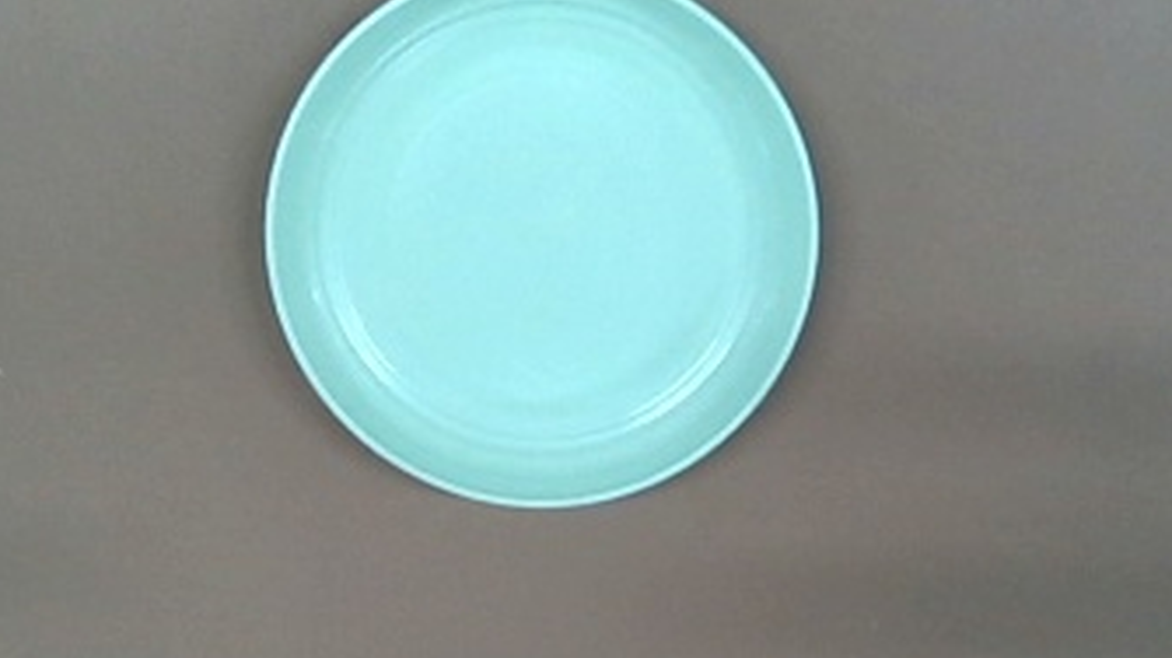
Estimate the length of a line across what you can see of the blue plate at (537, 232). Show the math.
Physical span ≈ 19.8 cm
Edge pixels: (267, 232), (816, 232)
Span in the image = 816 − 267 = 549 px
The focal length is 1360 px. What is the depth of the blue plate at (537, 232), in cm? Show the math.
Distance = focal length × physical span / span in the image = 1360 × 19.8 / 549 = 49.0 cm
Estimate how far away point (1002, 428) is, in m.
0.529
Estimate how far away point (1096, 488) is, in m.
0.536
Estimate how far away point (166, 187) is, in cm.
50.6
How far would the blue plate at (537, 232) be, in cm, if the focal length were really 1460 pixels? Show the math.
Distance = focal length × physical span / span in the image = 1460 × 19.8 / 549 = 52.7 cm
